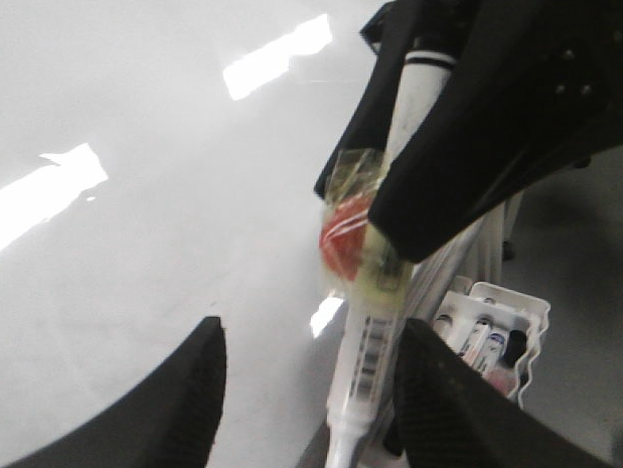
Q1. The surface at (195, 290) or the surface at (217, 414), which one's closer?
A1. the surface at (217, 414)

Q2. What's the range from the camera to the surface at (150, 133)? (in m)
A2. approximately 0.234 m

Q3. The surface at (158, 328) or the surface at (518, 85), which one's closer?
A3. the surface at (518, 85)

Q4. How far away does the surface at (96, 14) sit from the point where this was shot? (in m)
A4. approximately 0.254 m

